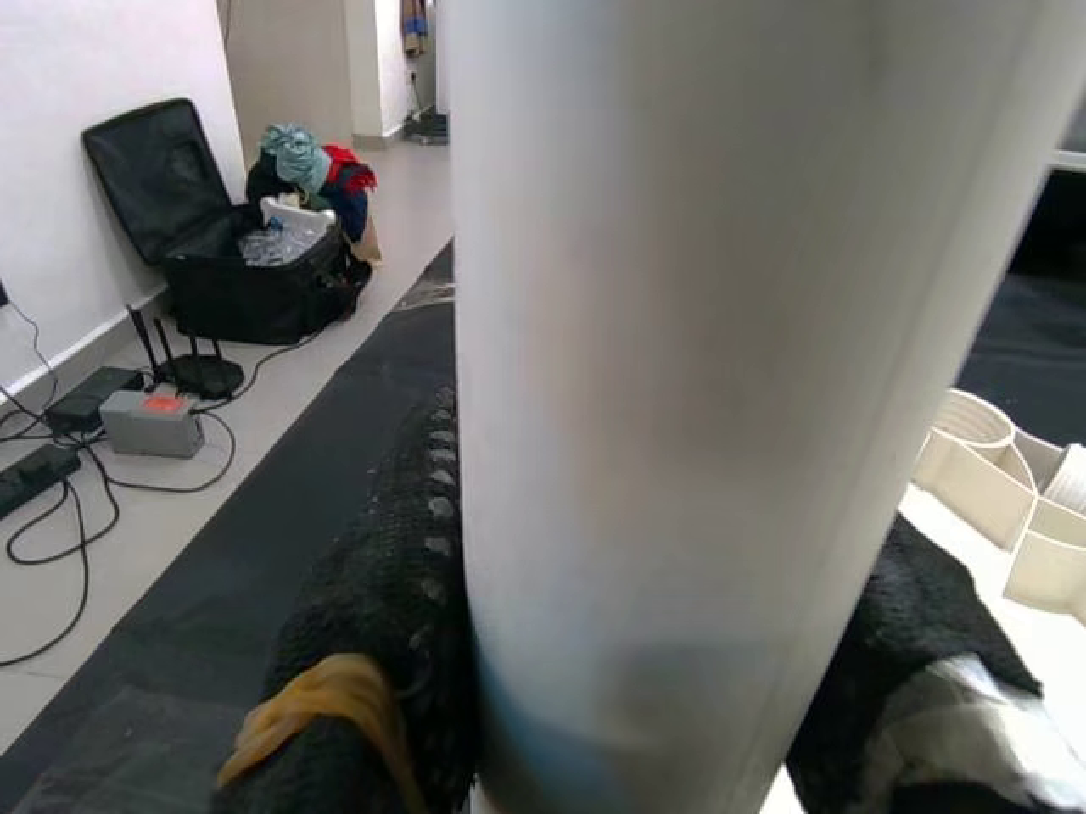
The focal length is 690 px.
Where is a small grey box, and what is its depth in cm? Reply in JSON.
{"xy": [153, 423], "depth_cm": 117.5}
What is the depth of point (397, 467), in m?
0.071
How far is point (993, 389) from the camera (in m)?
0.413
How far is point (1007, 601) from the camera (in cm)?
26.3
